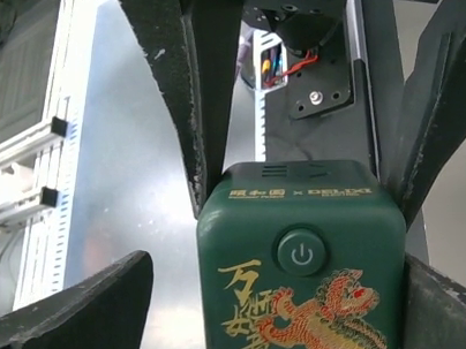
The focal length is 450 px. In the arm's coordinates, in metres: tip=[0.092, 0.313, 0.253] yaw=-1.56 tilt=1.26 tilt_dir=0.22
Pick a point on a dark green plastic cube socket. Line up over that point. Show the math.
Dark green plastic cube socket: pixel (301, 239)
Spot straight below the gripper: (268, 260)
Gap right in the image ≈ 0.025 m
Gap up in the image ≈ -0.001 m
Image right, in the arm's axes = (cos(yaw), sin(yaw)) = (cos(-1.56), sin(-1.56)) = (0.011, -1.000)
Image up, in the arm's axes = (-sin(yaw), cos(yaw)) = (1.000, 0.011)
Move = gap right · image right + gap up · image up = 0.025 · (0.011, -1.000) + (-0.001) · (1.000, 0.011) = (-0.001, -0.025) m
Target = tip + move = (0.092, 0.313) + (-0.001, -0.025) = (0.091, 0.288) m
Length of the move = √((-0.001)² + (-0.025)²) = 0.025 m
Lined up before the move (within 0.02 m)? 0.025 ≥ 0.02, so no
